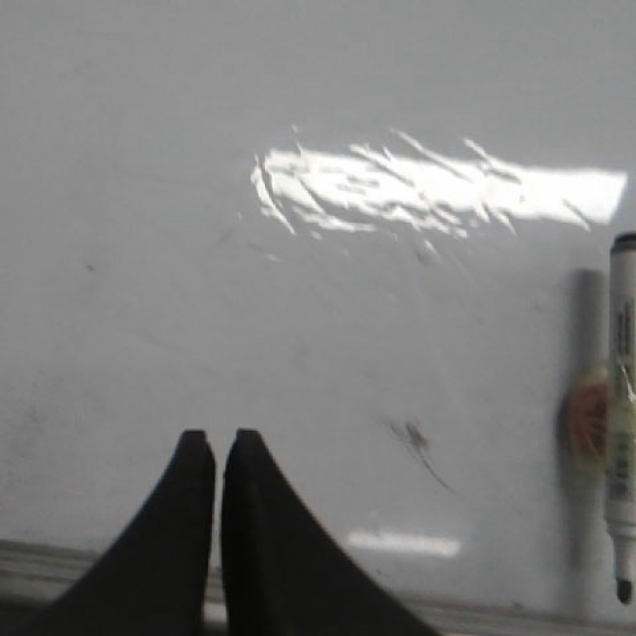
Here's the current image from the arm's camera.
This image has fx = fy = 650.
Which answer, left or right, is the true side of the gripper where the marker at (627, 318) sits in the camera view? Right
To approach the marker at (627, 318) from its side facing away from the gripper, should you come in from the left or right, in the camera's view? Right
